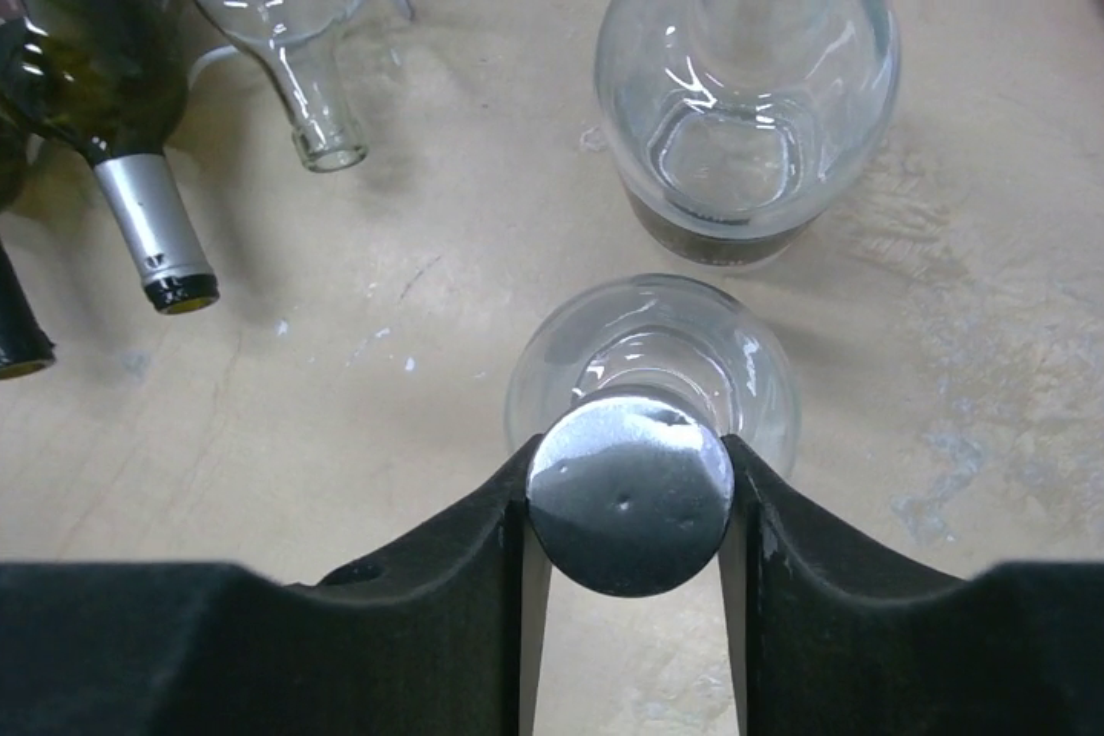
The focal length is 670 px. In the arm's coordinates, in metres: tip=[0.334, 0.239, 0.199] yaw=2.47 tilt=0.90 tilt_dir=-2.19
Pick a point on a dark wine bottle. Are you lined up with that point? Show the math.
Dark wine bottle: at (82, 65)
Spot straight below the gripper: (635, 447)
Offset right in the picture ≈ -0.247 m
Offset up in the picture ≈ 0.152 m
Picture right, in the arm's axes = (cos(yaw), sin(yaw)) = (cos(2.47), sin(2.47)) = (-0.783, 0.622)
Picture up, in the arm's axes = (-sin(yaw), cos(yaw)) = (-0.622, -0.783)
Move = offset right × picture right + offset up × picture up = -0.247 × (-0.783, 0.622) + 0.152 × (-0.622, -0.783) = (0.099, -0.273) m
Goal = tip + move = (0.334, 0.239) + (0.099, -0.273) = (0.433, -0.034) m
Distance to move = √(0.099² + (-0.273)²) = 0.290 m
Lined up (within 0.02 m)? 0.290 ≥ 0.02, so no
